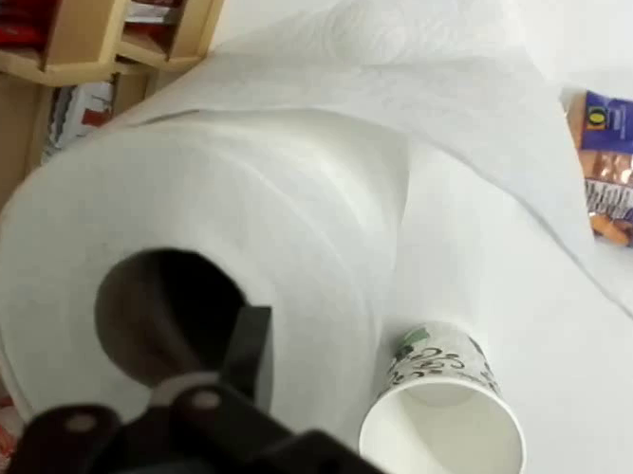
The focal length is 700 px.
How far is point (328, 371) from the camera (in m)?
0.176
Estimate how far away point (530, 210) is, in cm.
41.7
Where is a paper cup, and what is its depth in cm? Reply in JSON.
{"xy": [438, 423], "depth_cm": 45.9}
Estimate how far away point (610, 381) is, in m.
0.463
